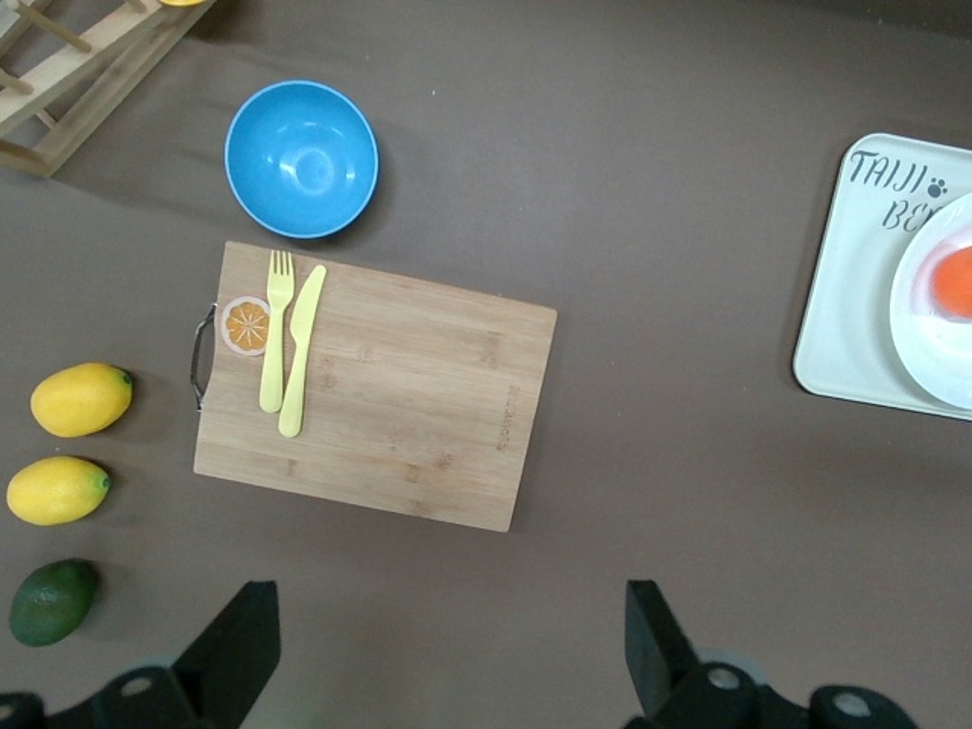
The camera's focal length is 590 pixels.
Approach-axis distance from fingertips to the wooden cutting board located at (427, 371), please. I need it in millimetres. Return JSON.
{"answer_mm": 426}
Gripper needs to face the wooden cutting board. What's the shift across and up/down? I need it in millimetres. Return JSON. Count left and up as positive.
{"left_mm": 53, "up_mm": 25}
